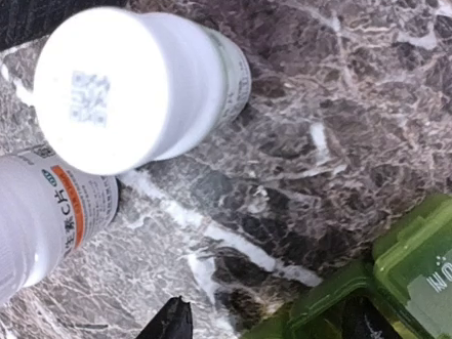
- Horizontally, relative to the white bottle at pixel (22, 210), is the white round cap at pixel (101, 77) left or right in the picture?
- Right.
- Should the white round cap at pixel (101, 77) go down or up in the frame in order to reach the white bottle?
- Down.
